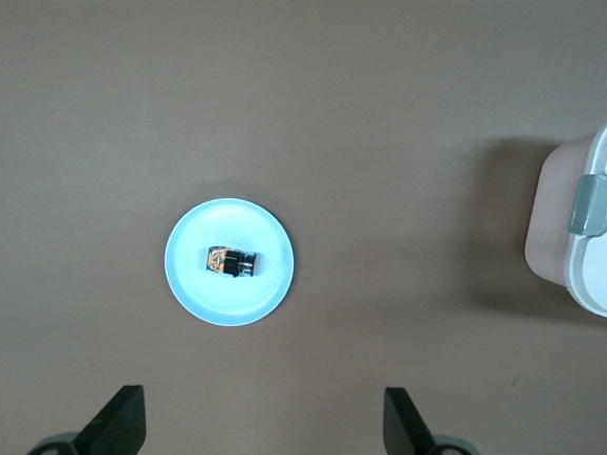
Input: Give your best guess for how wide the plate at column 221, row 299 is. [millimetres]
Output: 188mm
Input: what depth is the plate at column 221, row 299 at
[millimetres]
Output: 611mm
